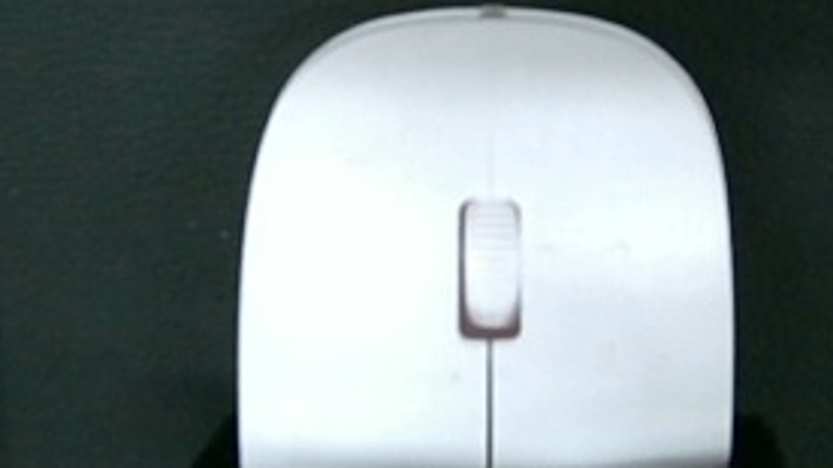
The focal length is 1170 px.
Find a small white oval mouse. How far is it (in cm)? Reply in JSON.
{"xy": [487, 300], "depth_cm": 13.1}
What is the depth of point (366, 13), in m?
0.156
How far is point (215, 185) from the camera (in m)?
0.161
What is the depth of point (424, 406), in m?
0.131
